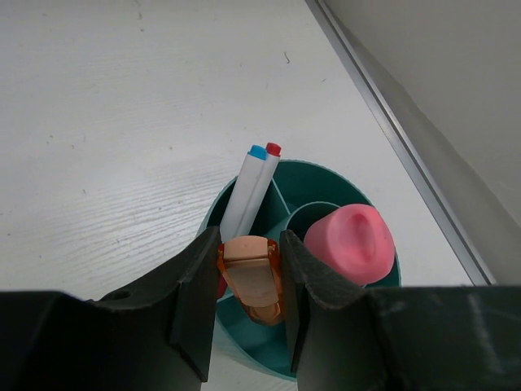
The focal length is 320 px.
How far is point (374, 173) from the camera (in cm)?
40.0
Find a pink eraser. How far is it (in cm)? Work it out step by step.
Position in the image: (352, 239)
Opposite edges: (331, 213), (374, 281)
Size in the image = sqrt((374 - 331)^2 + (281 - 213)^2) = 80 px
Physical size ≈ 4.0 cm
Distance from the camera = focal length * physical size / size in the image = 320 * 4.0 / 80 = 16.0 cm
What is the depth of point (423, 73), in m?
0.457
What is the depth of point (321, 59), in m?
0.450
